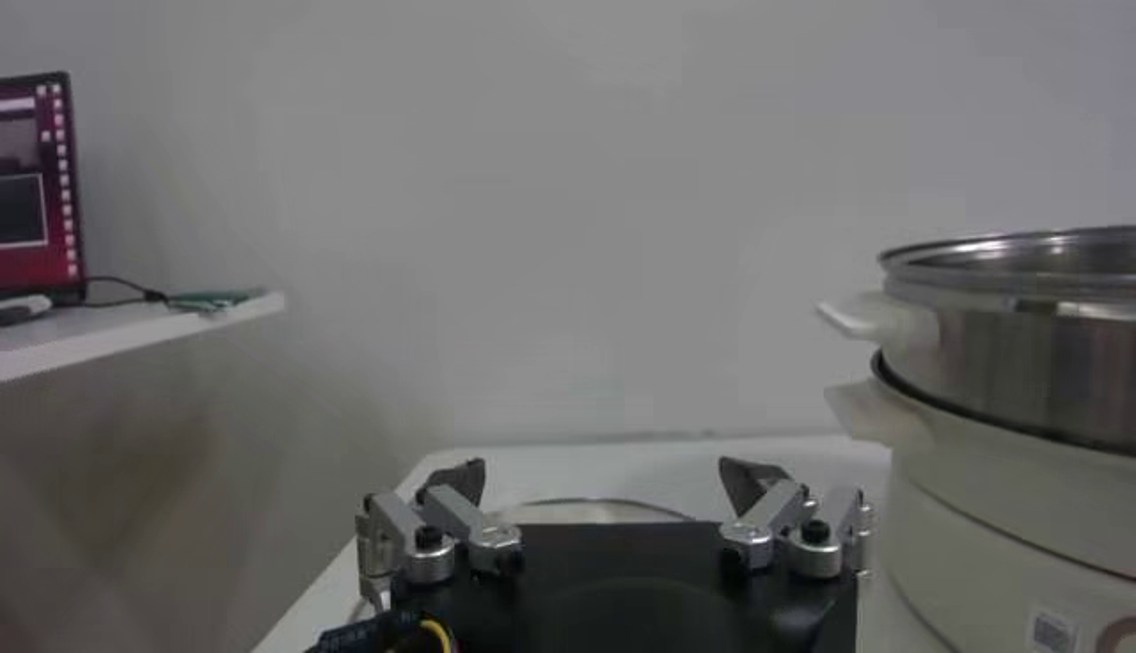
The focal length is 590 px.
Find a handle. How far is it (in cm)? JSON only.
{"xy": [874, 318], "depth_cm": 32.1}
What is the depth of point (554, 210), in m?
0.655
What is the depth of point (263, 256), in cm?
71.1
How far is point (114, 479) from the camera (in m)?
0.805
